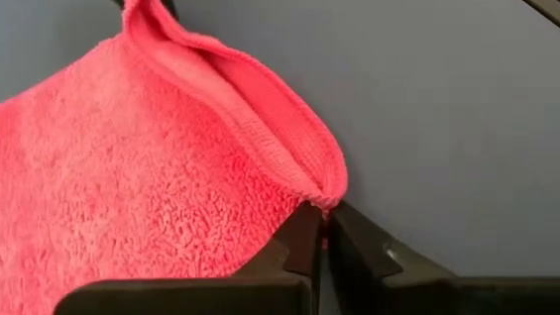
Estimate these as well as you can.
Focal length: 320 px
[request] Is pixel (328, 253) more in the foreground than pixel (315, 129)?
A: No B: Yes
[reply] B
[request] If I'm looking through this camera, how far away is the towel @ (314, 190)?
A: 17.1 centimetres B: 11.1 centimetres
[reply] B
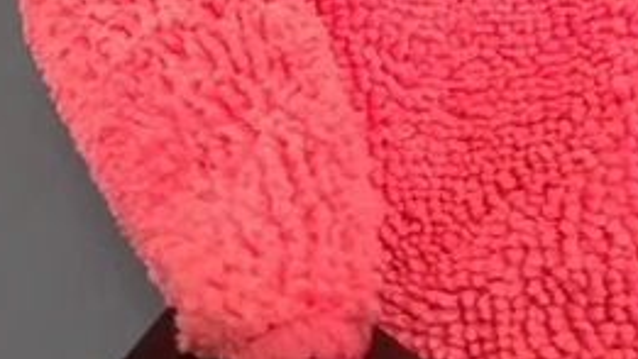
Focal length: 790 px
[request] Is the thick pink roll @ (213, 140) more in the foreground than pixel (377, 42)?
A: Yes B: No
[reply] A
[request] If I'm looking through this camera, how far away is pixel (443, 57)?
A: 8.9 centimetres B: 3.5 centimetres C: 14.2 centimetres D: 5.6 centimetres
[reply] C
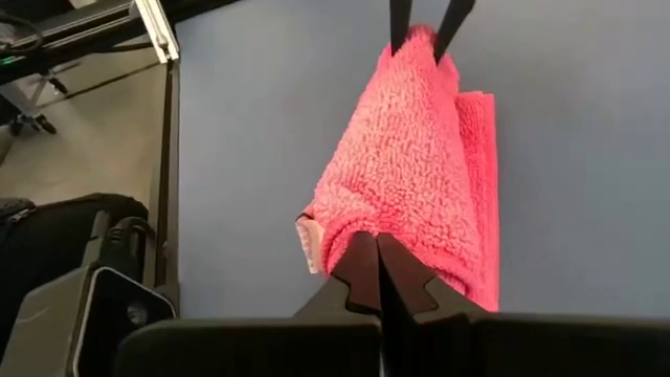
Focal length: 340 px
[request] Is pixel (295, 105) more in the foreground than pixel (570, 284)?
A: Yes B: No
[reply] B
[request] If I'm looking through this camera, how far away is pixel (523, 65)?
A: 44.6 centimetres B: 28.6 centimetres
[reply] B
